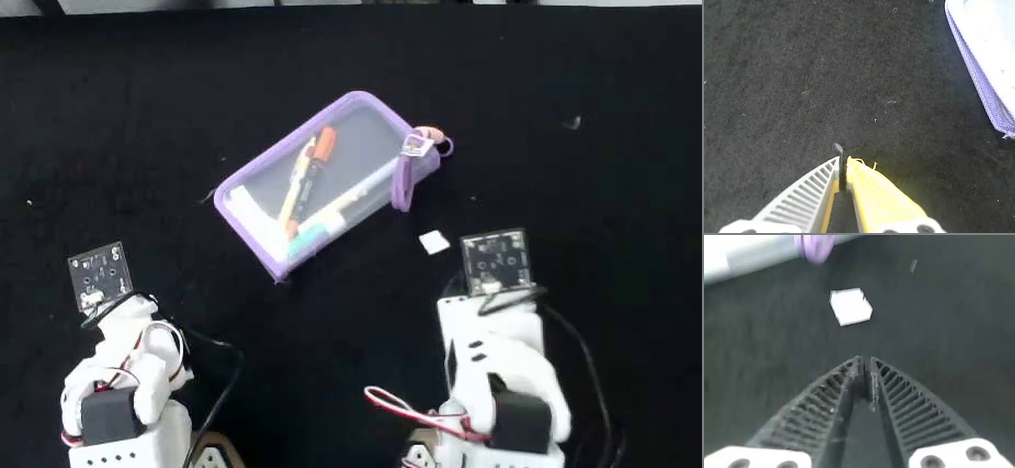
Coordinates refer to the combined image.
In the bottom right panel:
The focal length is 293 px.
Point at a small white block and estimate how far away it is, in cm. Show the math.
Position in the image: (850, 306)
Opposite edges: (832, 309), (868, 301)
Span in pixels = sqrt((868 - 832)^2 + (309 - 301)^2) = 37 px
Real span: about 2.7 cm
Depth = focal length * real span / span in pixels = 293 * 2.7 / 37 = 21.4 cm
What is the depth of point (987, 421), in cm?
19.8
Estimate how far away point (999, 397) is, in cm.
20.6
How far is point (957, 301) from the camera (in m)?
0.23
